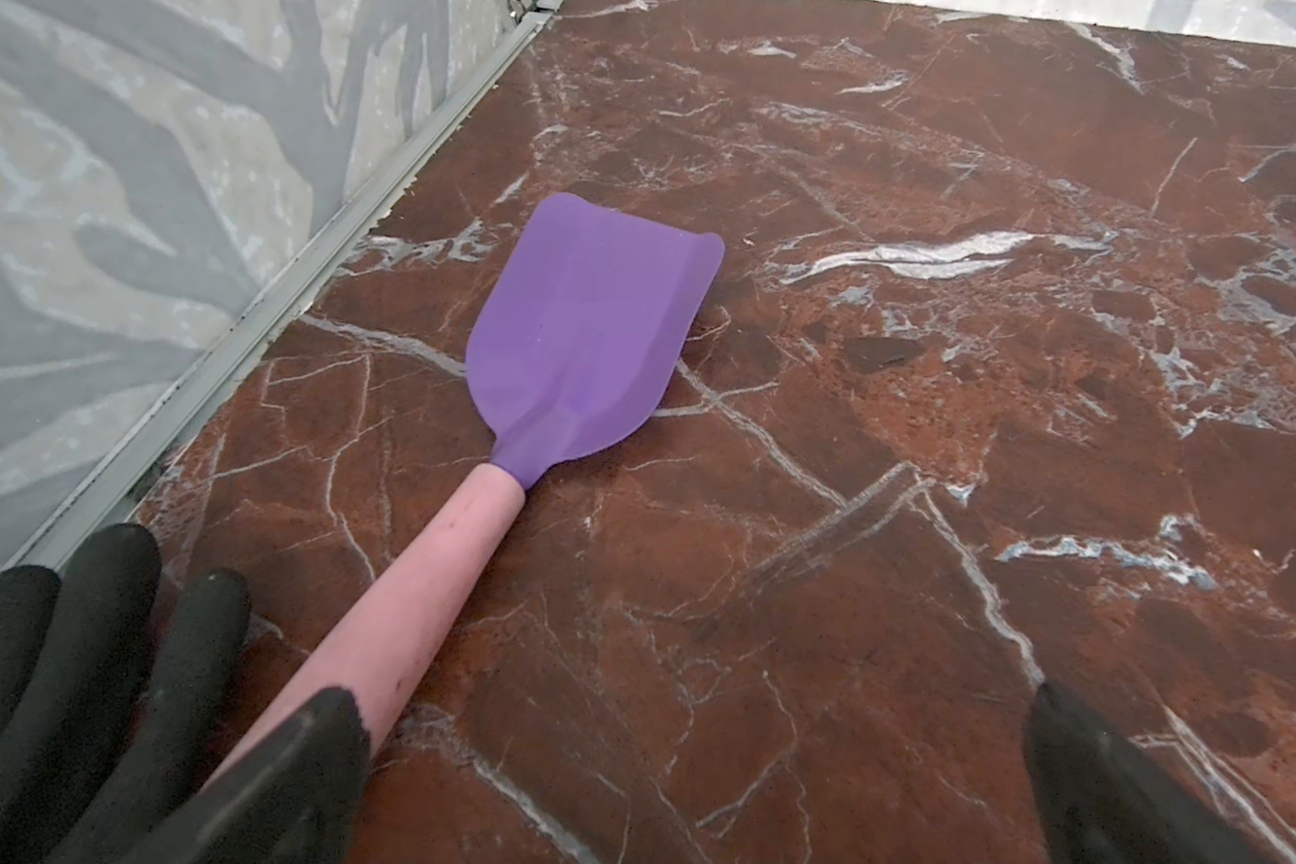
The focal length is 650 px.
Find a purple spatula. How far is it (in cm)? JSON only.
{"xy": [578, 337], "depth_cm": 20.9}
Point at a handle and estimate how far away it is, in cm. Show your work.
Position in the image: (377, 652)
Opposite edges: (347, 613), (423, 675)
Apparent size = sqrt((423 - 347)^2 + (675 - 613)^2) = 98 px
Actual size: about 2.2 cm
Depth = focal length * actual size / apparent size = 650 * 2.2 / 98 = 14.6 cm
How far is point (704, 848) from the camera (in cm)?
14.2
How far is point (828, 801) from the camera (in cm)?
14.7
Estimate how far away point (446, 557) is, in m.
0.16
